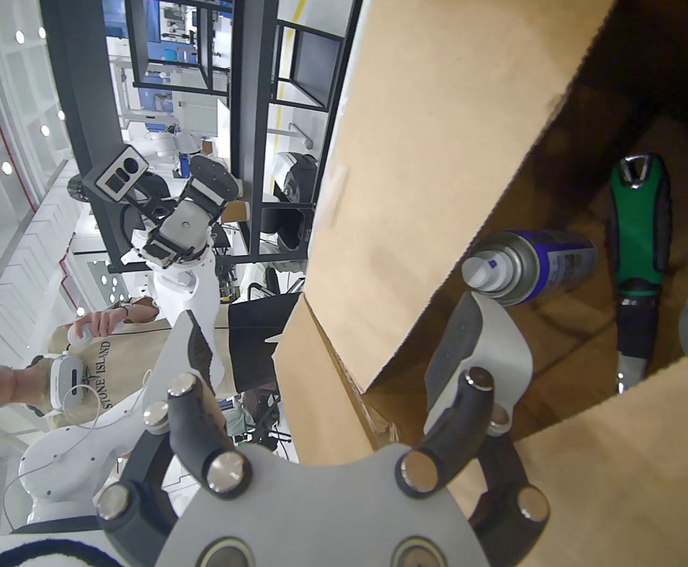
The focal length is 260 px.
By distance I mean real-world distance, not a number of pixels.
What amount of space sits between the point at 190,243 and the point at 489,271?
0.317m

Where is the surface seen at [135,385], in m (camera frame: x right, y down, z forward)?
(-0.582, 0.280, 0.734)

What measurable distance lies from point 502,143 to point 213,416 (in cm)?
12.3

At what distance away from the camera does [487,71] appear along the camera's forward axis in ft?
0.245

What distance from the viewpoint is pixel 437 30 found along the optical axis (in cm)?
8.5

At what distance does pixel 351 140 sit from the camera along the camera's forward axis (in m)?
0.144

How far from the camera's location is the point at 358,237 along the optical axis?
0.156 meters

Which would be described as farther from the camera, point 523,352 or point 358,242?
point 358,242

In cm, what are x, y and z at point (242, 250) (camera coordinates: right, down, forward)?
(-32.7, -12.6, 88.4)

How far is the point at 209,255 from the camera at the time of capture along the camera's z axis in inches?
16.75

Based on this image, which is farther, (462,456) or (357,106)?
(357,106)

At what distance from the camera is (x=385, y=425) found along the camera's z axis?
18.3cm

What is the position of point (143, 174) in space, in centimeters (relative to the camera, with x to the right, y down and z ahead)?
(-24.4, -14.4, 31.2)

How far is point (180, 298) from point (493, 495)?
1.651 ft

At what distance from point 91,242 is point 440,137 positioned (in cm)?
547.3

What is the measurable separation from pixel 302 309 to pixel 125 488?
200 mm

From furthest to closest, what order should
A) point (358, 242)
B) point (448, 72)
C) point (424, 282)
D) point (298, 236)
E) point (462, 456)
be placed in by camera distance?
1. point (298, 236)
2. point (358, 242)
3. point (424, 282)
4. point (448, 72)
5. point (462, 456)

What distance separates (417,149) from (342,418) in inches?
7.28

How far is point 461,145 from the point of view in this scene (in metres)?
0.089

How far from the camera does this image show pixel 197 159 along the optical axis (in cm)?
27.3

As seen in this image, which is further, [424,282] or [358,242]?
[358,242]

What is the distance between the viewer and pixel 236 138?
2.426ft

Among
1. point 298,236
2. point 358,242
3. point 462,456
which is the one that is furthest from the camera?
point 298,236
